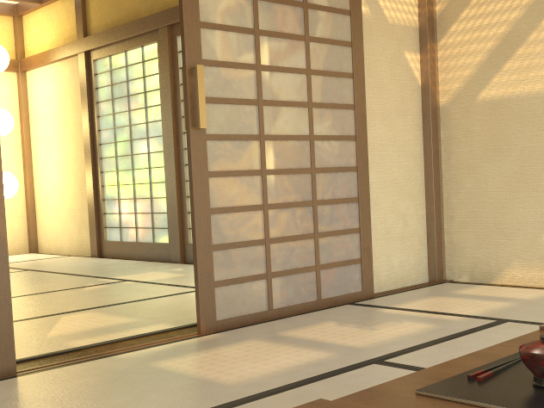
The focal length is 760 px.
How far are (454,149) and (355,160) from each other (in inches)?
36.4

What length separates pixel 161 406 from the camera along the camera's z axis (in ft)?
8.09

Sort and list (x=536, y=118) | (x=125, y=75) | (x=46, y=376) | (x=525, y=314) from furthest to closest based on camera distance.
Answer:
(x=125, y=75)
(x=536, y=118)
(x=525, y=314)
(x=46, y=376)

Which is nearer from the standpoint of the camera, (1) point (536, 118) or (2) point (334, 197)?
(2) point (334, 197)

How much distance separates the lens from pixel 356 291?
4478 mm

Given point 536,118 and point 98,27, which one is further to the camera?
point 98,27

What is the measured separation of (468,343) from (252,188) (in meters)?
1.36

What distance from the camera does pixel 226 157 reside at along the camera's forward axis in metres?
3.81

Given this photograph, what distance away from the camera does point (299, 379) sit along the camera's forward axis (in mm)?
2729

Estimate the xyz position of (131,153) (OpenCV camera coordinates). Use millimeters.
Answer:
(-1440, -514, 7821)

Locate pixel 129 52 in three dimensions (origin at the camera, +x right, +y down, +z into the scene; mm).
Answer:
(-1439, -1532, 7751)

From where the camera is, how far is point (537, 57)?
4616 millimetres

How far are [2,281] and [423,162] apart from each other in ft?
9.91

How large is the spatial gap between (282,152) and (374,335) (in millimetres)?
1152

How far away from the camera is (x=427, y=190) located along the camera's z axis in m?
5.11

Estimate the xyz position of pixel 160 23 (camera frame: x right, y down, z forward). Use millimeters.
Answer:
(-1043, -1684, 7189)

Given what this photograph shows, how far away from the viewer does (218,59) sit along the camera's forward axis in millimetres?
3782

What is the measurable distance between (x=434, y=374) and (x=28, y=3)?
8386 millimetres

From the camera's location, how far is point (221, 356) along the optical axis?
3.15m

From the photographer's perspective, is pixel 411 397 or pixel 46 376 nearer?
pixel 411 397

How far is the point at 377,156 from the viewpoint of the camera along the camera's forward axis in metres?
4.79

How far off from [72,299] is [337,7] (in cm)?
254

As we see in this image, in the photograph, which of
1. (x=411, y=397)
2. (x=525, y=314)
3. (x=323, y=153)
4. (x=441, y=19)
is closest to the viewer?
(x=411, y=397)
